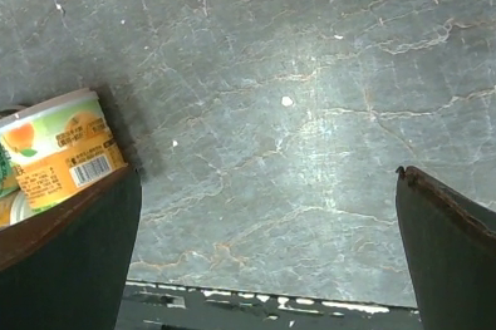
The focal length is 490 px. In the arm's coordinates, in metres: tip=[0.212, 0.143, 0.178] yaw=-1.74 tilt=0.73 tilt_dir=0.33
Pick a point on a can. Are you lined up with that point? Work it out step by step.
Can: pixel (59, 144)
Spot straight below the gripper: (376, 89)
Gap right in the image: about -0.197 m
Gap up in the image: about -0.041 m
Image right, in the arm's axes = (cos(yaw), sin(yaw)) = (cos(-1.74), sin(-1.74)) = (-0.168, -0.986)
Image up, in the arm's axes = (-sin(yaw), cos(yaw)) = (0.986, -0.168)
Move = gap right * image right + gap up * image up = -0.197 * (-0.168, -0.986) + (-0.041) * (0.986, -0.168) = (-0.007, 0.201) m
Target = tip + move = (0.212, 0.143) + (-0.007, 0.201) = (0.205, 0.344) m
Distance to move = sqrt((-0.007)^2 + 0.201^2) = 0.201 m
Lined up (within 0.02 m)? 0.201 >= 0.02, so no
